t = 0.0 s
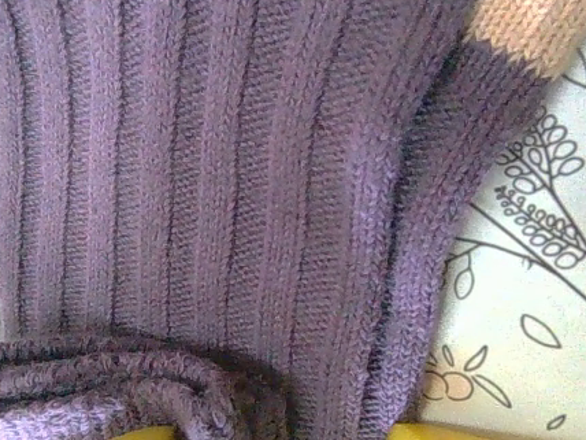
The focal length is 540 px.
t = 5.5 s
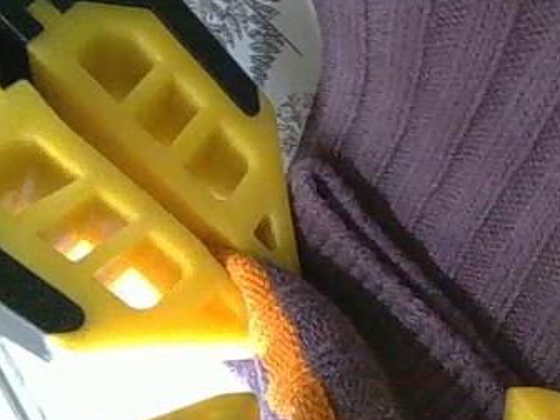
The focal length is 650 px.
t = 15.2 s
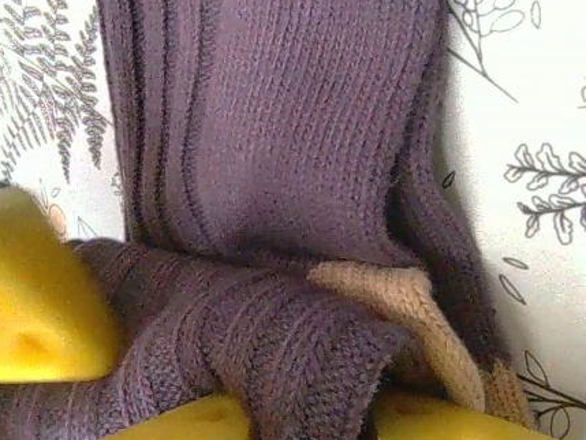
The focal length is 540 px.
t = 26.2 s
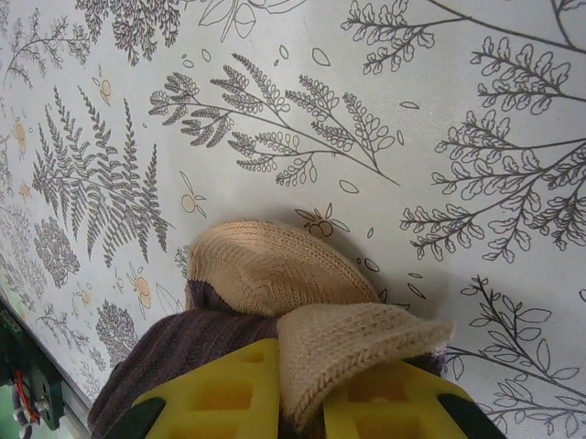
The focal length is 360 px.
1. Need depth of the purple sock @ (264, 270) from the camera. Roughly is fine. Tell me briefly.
0.11 m from the camera.
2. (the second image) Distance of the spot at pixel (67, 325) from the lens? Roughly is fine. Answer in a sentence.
I'd estimate 0.10 m.
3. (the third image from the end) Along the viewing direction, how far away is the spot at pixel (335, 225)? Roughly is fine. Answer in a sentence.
Its depth is about 0.12 m.
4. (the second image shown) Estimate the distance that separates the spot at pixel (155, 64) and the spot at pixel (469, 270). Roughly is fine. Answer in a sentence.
That's roughly 0.07 m.
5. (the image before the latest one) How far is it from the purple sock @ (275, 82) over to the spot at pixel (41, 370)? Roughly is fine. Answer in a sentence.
It comes to 0.06 m.
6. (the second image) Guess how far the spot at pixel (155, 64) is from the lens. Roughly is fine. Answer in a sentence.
It's 0.11 m away.
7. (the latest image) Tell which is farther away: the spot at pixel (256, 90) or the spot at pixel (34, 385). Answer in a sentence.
The spot at pixel (34, 385) is the farther one.
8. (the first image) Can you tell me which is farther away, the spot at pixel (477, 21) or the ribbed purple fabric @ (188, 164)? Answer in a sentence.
I'd go with the ribbed purple fabric @ (188, 164).
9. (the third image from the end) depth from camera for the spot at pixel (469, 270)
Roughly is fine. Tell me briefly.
Maybe 0.11 m.
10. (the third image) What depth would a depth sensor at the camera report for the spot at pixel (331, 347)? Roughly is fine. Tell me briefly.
0.07 m from the camera.
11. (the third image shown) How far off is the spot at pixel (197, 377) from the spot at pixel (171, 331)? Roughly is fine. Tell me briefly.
Best guess: 0.01 m.
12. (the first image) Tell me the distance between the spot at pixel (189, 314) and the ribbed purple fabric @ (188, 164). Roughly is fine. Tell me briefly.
0.03 m
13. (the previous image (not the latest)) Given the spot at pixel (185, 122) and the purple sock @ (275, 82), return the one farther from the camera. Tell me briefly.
Probably the spot at pixel (185, 122).
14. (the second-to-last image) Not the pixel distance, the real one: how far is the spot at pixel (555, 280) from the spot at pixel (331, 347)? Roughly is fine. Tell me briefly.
0.04 m
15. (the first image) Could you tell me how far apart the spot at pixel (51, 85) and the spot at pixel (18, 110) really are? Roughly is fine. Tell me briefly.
approx 0.01 m
